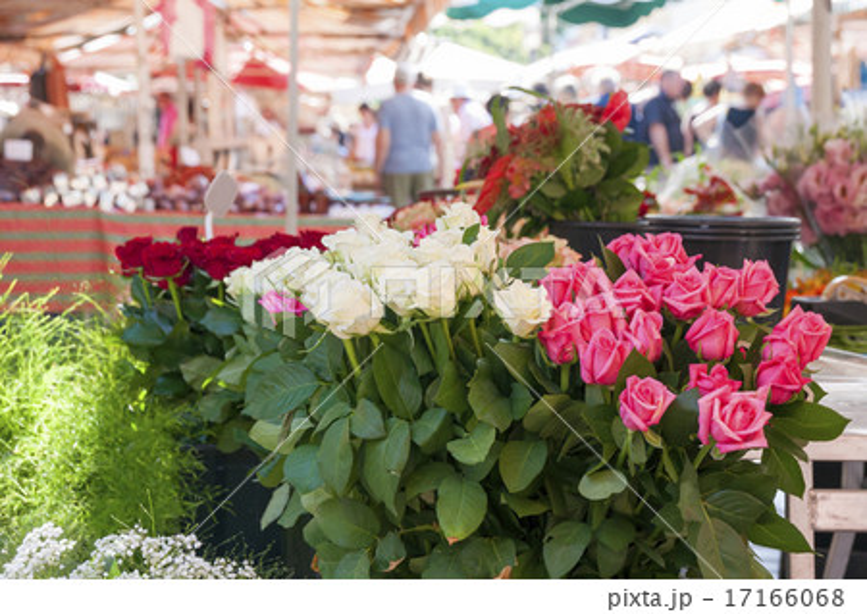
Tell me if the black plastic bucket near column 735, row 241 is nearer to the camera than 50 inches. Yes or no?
no

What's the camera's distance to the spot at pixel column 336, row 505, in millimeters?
2260 millimeters or so.

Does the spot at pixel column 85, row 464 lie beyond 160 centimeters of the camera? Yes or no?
yes

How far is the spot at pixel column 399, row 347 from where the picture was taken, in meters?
Maybe 2.28 meters.

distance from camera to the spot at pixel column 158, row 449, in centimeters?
Its depth is about 285 centimeters.

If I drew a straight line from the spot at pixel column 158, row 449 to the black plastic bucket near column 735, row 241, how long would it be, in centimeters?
About 114 centimeters.

